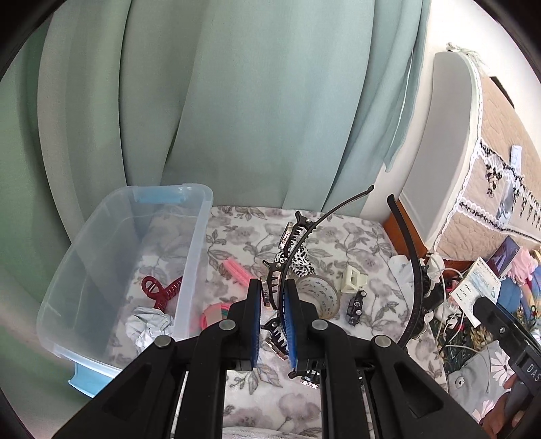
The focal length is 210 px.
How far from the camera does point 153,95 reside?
0.278 m

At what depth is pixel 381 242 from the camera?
51.7 centimetres

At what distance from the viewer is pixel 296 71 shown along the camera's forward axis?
0.298 m

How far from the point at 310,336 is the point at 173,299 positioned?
1.107 feet

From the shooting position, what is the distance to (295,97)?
1.114 feet

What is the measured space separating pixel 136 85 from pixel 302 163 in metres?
0.383

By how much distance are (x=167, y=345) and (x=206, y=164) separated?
16.69 inches

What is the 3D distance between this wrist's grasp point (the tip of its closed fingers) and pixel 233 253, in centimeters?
32.3

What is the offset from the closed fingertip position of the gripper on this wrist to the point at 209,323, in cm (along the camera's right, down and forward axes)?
(-9.5, 11.0, 16.7)

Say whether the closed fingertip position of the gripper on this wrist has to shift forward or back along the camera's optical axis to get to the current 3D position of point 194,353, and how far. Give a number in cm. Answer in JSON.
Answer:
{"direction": "back", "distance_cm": 6.9}

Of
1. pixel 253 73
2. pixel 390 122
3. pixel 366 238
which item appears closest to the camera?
pixel 253 73

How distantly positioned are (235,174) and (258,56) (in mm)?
267

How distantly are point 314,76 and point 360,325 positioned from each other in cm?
47.5

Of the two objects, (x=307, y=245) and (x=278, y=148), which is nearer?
(x=278, y=148)

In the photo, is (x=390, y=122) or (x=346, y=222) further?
(x=346, y=222)

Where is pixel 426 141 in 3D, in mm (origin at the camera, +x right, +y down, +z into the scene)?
(385, -224, 366)

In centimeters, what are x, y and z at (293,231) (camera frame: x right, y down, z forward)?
(1.6, 0.0, 13.5)

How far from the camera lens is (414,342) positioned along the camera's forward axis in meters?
0.298

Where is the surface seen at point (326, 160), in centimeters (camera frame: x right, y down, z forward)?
(12.5, -15.8, 43.0)

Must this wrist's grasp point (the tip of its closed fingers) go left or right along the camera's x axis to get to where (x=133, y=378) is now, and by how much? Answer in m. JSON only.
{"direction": "left", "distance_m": 0.046}

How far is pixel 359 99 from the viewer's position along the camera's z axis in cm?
32.0

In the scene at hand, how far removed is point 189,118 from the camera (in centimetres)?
33.6

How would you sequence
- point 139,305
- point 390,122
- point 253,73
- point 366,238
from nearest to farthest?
point 253,73 → point 139,305 → point 390,122 → point 366,238

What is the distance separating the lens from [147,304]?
1.066ft

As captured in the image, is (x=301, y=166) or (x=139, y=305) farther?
(x=301, y=166)

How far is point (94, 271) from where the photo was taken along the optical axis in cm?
23.9

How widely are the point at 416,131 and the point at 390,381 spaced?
57.0cm
